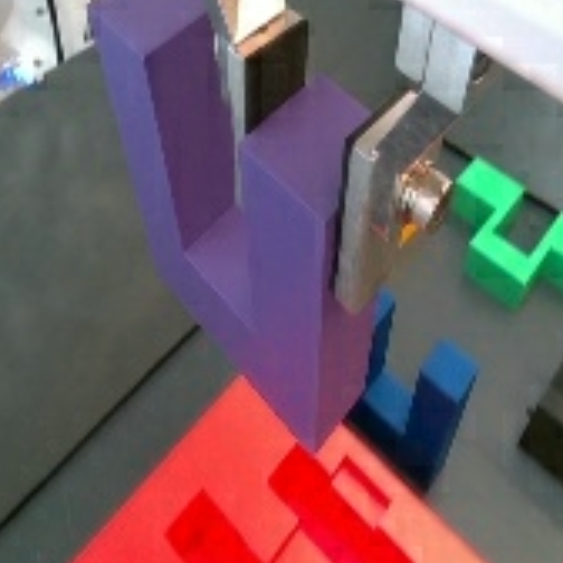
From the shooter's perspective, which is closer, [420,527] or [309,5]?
[420,527]

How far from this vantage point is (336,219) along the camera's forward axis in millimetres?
131

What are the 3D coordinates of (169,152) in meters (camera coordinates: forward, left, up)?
(0.183, 0.038, 0.033)

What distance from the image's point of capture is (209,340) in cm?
49.9

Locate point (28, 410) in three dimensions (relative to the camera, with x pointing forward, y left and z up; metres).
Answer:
(0.412, 0.202, -0.077)

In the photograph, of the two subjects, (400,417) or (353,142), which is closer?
(353,142)

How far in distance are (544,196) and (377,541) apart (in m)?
0.390

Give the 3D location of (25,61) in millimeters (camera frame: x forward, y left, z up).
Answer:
(595, 286, 183)

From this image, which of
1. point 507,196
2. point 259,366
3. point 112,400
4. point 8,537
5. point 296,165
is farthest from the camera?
point 507,196

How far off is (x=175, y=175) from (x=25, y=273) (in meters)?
0.283

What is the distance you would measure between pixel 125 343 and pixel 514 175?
1.487 ft

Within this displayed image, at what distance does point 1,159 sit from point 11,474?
0.186 metres

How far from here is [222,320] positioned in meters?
0.209

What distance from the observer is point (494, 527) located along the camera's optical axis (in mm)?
401

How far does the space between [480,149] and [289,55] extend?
54.8cm

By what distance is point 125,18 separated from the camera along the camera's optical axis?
0.168 meters

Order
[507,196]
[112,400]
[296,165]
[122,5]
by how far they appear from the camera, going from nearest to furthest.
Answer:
[296,165], [122,5], [112,400], [507,196]

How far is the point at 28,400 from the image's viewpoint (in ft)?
1.354

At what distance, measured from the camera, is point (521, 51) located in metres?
0.075

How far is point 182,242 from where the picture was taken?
0.681 ft

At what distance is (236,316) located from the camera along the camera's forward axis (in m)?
0.199

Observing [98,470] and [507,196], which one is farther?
[507,196]

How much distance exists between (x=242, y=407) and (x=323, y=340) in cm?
25.0
